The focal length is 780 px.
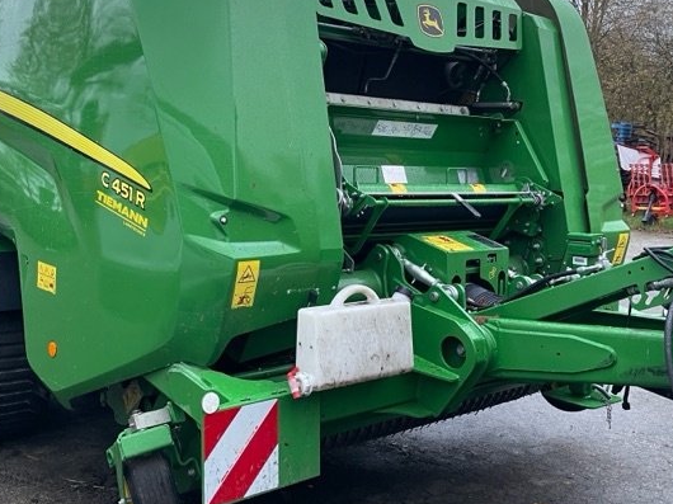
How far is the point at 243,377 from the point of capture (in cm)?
270

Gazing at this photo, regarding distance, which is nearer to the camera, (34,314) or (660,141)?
(34,314)

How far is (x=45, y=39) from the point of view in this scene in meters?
2.98

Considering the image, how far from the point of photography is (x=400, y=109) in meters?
3.63

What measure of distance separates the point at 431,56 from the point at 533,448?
6.99 ft

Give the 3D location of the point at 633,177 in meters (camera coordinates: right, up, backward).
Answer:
(6.73, 1.72, -18.19)

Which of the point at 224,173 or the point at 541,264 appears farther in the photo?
the point at 541,264

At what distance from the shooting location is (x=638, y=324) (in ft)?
9.64

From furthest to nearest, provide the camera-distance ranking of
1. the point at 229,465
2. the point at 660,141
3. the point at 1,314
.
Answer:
1. the point at 660,141
2. the point at 1,314
3. the point at 229,465

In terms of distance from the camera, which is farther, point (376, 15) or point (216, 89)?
point (376, 15)

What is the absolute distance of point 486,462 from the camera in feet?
13.3

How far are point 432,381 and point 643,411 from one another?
274cm

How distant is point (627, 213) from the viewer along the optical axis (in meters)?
18.2

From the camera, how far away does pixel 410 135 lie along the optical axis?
379 cm

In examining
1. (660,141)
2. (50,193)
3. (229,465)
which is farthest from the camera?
(660,141)

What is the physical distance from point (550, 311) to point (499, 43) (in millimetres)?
1587

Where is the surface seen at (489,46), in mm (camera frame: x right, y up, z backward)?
(728, 981, -3725)

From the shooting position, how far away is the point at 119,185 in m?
2.60

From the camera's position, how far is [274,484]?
8.11 ft

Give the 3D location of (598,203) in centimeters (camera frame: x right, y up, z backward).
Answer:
(130, 24, -396)

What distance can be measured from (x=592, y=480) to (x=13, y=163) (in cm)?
302

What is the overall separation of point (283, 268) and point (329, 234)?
0.21 m

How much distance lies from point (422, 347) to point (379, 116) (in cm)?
131
